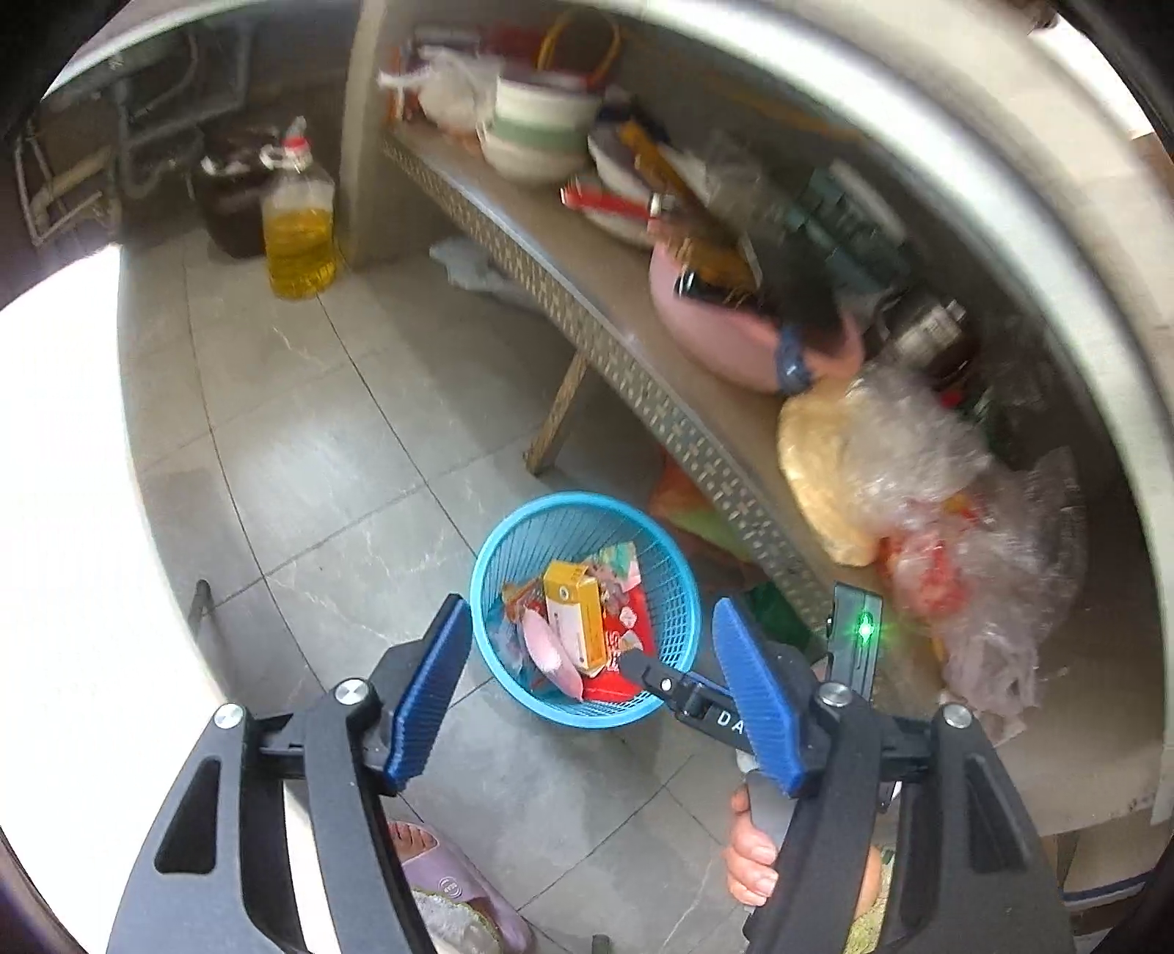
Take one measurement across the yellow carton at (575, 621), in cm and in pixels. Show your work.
Actual size ~ 13.3 cm
Edge pixels: (567, 562), (583, 672)
Size in pixels = sqrt((583 - 567)**2 + (672 - 562)**2) = 111 px
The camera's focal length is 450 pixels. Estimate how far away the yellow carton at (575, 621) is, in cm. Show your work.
Distance = focal length * actual size / size in pixels = 450 * 13.3 / 111 = 53.9 cm
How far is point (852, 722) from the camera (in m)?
0.064
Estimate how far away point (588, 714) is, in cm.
41.8
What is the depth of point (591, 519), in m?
0.510
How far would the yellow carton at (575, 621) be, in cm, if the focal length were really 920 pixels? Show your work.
Distance = focal length * actual size / size in pixels = 920 * 13.3 / 111 = 110.2 cm
